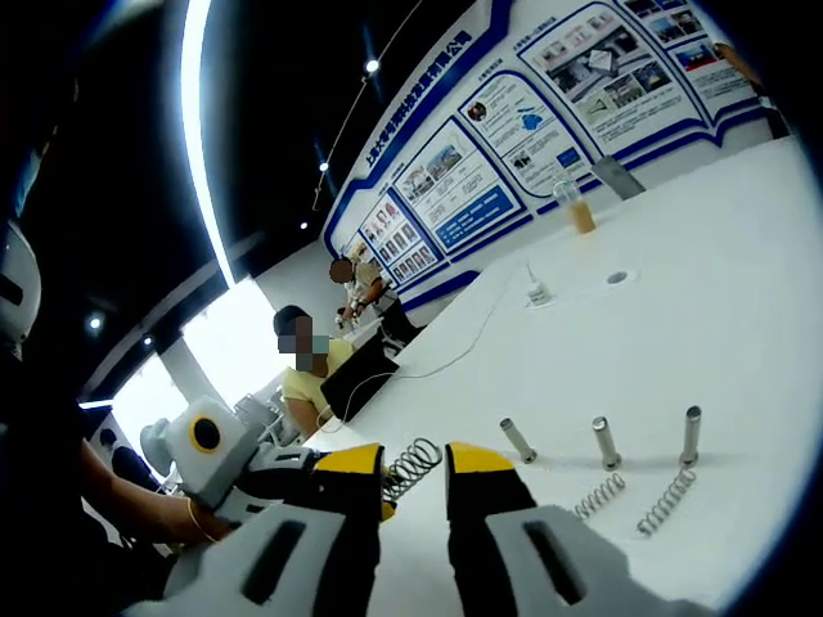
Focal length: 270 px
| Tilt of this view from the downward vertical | 83 degrees |
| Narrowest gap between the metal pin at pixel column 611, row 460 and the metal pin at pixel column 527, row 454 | 0.07 m |
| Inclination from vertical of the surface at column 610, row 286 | 90 degrees |
